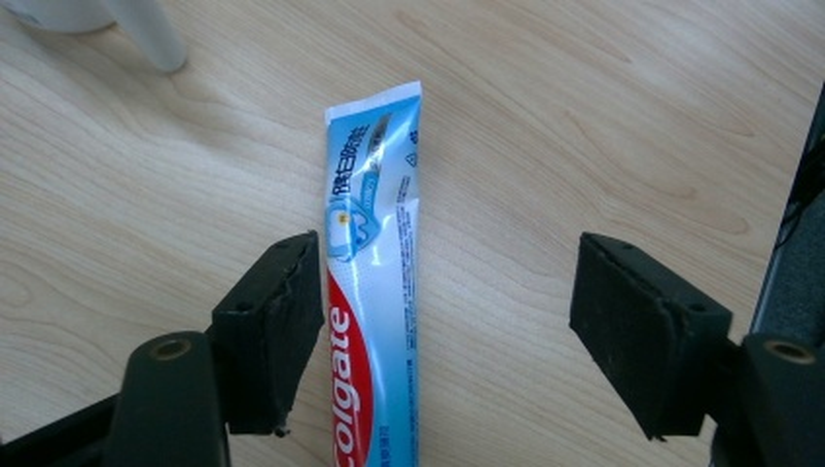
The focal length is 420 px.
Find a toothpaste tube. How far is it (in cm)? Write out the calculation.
Pixel: (370, 123)
Endpoints: (328, 273), (413, 274)
Size in pixels = √((413 − 328)² + (274 − 273)²) = 85 px
Real size ≈ 3.9 cm
Distance = focal length × real size / size in pixels = 420 × 3.9 / 85 = 19.3 cm
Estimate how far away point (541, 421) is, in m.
0.224
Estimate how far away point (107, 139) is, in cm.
20.7
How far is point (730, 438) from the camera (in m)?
0.062
